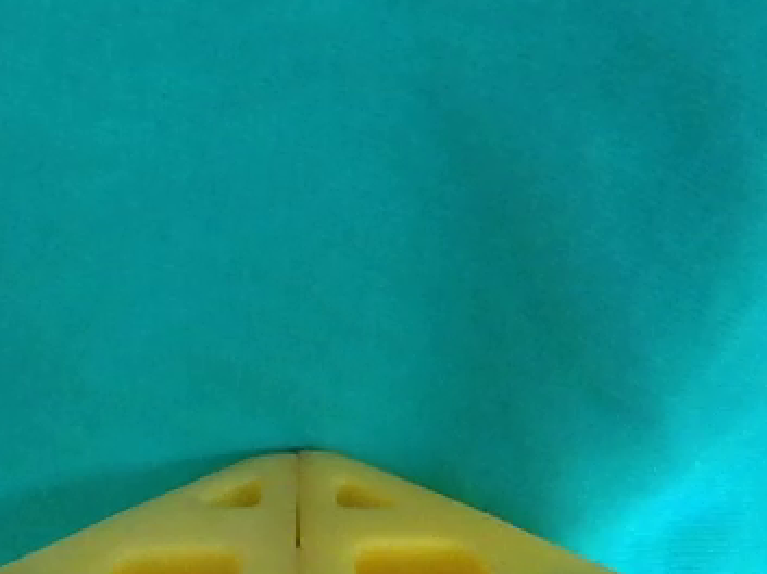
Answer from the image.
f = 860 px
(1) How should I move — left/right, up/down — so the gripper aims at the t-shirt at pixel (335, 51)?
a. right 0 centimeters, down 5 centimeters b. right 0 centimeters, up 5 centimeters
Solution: b.
